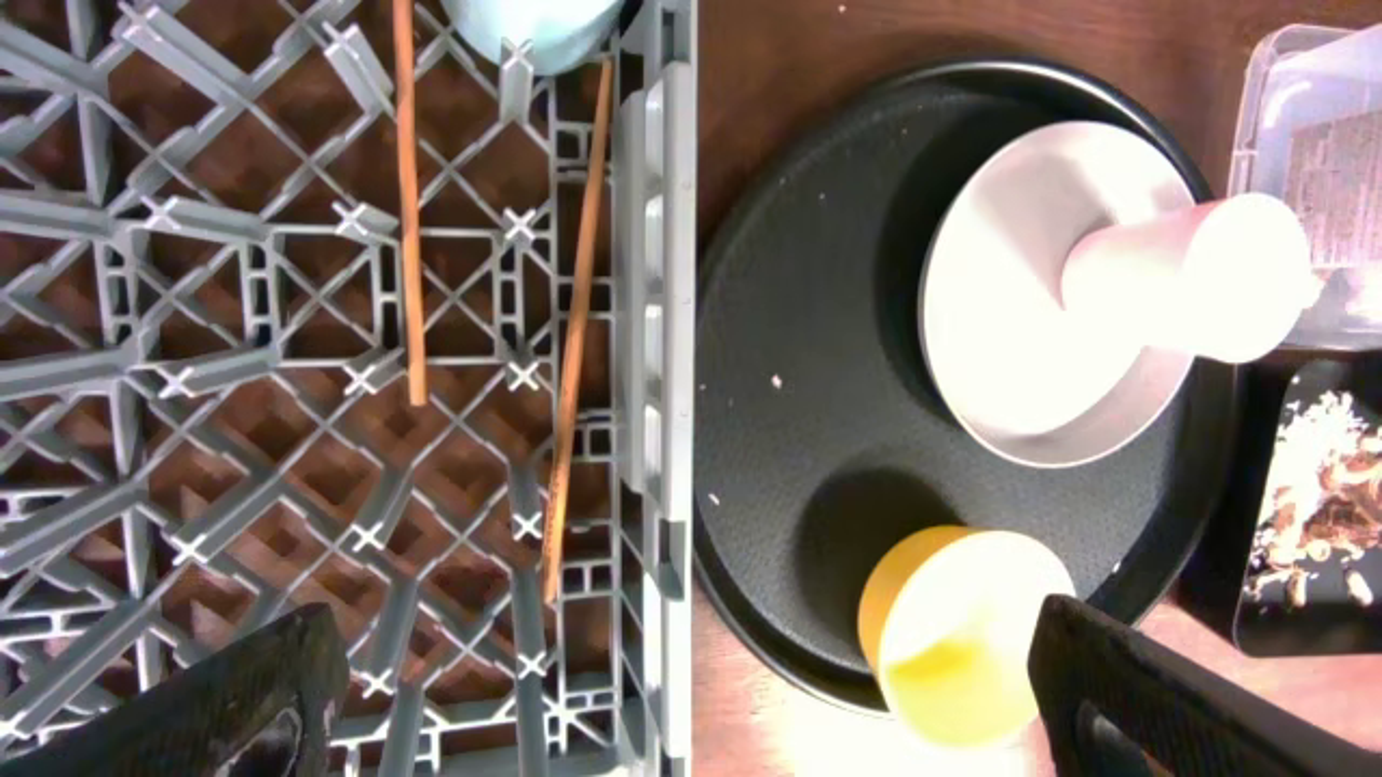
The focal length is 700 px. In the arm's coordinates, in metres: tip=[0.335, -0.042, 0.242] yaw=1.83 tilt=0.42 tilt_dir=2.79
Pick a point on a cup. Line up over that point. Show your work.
Cup: at (1193, 279)
Going straight down, the gripper lands at: (563, 409)
Error right in the picture ~ 0.274 m
Error up in the picture ~ 0.061 m
Picture right, in the arm's axes = (cos(yaw), sin(yaw)) = (cos(1.83), sin(1.83)) = (-0.256, 0.967)
Picture up, in the arm's axes = (-sin(yaw), cos(yaw)) = (-0.967, -0.256)
Move = error right * picture right + error up * picture up = 0.274 * (-0.256, 0.967) + 0.061 * (-0.967, -0.256) = (-0.129, 0.249) m
New position = tip + move = (0.335, -0.042) + (-0.129, 0.249) = (0.206, 0.207) m
Length of the move = sqrt((-0.129)**2 + 0.249**2) = 0.280 m
Lined up to begin with (within 0.02 m)? 0.280 >= 0.02, so no
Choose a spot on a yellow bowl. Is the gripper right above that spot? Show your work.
Yellow bowl: at (957, 585)
Going straight down, the gripper lands at: (563, 409)
Error right in the picture ~ 0.216 m
Error up in the picture ~ -0.107 m
Picture right, in the arm's axes = (cos(yaw), sin(yaw)) = (cos(1.83), sin(1.83)) = (-0.256, 0.967)
Picture up, in the arm's axes = (-sin(yaw), cos(yaw)) = (-0.967, -0.256)
Move = error right * picture right + error up * picture up = 0.216 * (-0.256, 0.967) + (-0.107) * (-0.967, -0.256) = (0.048, 0.236) m
New position = tip + move = (0.335, -0.042) + (0.048, 0.236) = (0.383, 0.194) m
Length of the move = sqrt(0.048**2 + 0.236**2) = 0.241 m
Lined up (within 0.02 m)? 0.241 >= 0.02, so no
